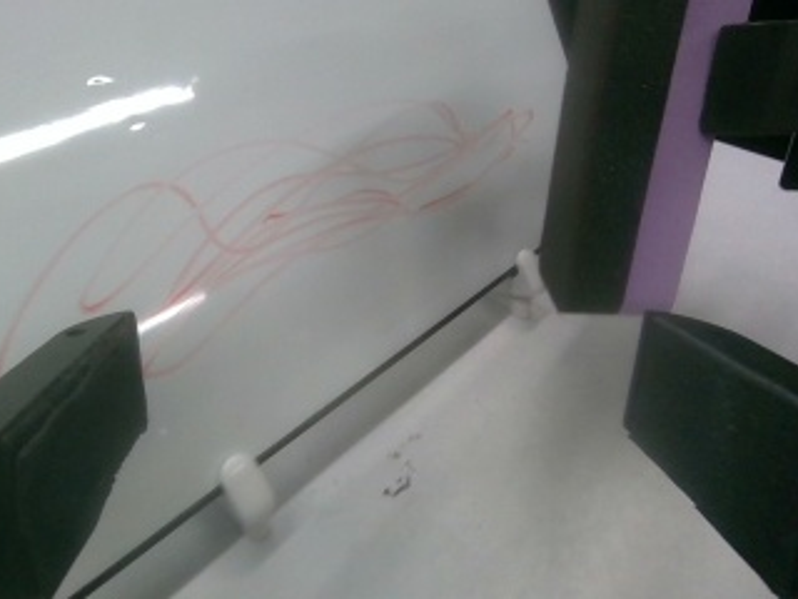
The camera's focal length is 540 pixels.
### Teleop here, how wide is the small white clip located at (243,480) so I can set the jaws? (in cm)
That'd be about 1.4 centimetres.

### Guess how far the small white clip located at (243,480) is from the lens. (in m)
Estimated at 0.169 metres.

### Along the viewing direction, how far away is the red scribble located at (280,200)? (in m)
Approximately 0.191 metres.

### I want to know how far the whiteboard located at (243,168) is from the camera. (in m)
That's 0.183 metres.

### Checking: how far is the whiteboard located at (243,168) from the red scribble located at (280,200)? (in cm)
Somewhere around 1.7 centimetres.

